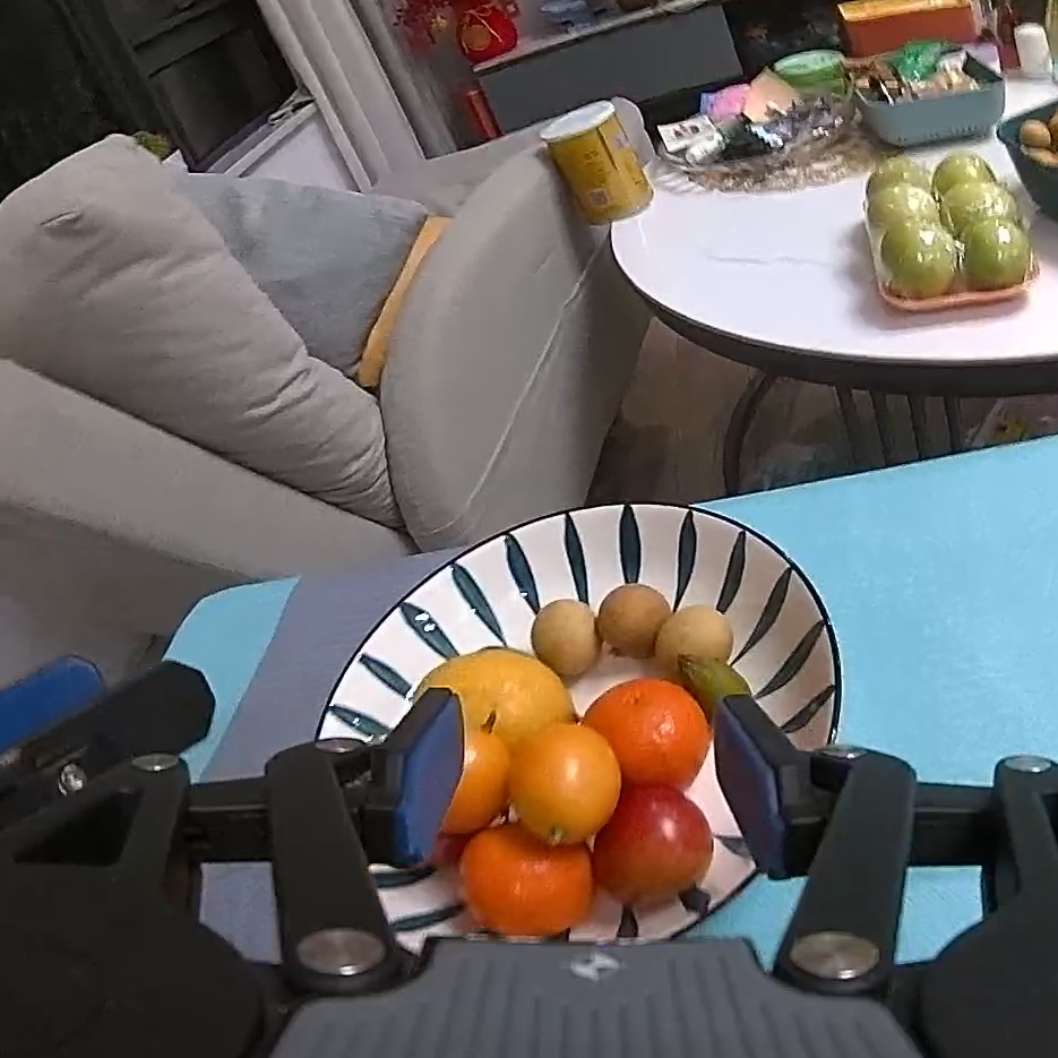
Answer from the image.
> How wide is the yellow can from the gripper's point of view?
The estimated width of the yellow can is 3.4 inches.
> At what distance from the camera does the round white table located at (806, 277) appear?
The round white table lies at roughly 26.2 inches from the camera.
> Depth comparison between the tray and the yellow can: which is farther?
Of the tray and the yellow can, the one with the larger depth is the yellow can.
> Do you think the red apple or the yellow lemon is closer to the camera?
Between the red apple and the yellow lemon, the one that comes first in depth is the red apple.
